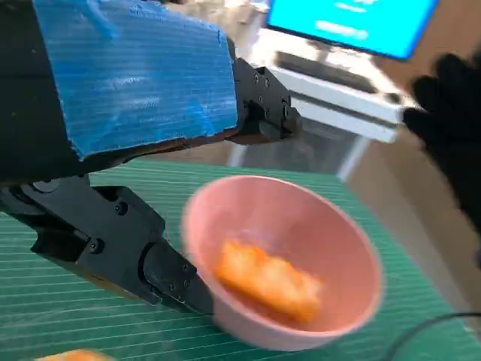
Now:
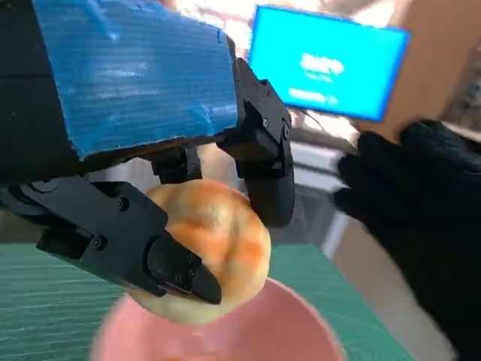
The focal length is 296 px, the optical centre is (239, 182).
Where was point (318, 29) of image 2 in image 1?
out of view
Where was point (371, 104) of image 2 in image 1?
[402, 40]
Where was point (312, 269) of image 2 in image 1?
[334, 194]
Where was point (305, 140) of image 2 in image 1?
[326, 76]
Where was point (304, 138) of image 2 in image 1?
[325, 74]
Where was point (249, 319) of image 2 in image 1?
[289, 224]
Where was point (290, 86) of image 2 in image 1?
[317, 18]
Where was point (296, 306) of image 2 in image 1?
[333, 215]
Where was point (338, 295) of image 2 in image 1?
[357, 217]
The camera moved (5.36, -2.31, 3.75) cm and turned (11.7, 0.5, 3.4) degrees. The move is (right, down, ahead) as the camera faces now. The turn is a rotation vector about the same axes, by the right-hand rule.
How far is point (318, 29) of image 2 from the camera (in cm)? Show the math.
Same point in image 1: out of view, so can't triangulate
Estimated depth ≈ 106.0 cm
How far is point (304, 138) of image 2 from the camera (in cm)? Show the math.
Same point in image 1: (325, 74)
Lens distortion: small
Corrected for the turn = (325, 74) rotated by (-11.7, -0.5, -3.4) degrees = (313, 134)
Parallax in x = 313 - 304 = 9 px, too small to triangulate
Estimated depth ≈ 115.7 cm
